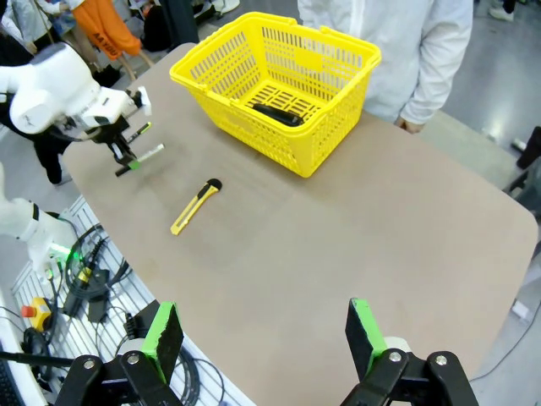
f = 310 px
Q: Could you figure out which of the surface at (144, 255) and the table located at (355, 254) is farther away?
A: surface at (144, 255)
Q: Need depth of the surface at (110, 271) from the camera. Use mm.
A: 769
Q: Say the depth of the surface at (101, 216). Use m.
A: 0.68
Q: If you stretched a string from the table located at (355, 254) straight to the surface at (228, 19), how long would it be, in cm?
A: 293
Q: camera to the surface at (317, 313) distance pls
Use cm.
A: 48
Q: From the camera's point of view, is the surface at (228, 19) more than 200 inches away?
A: No.
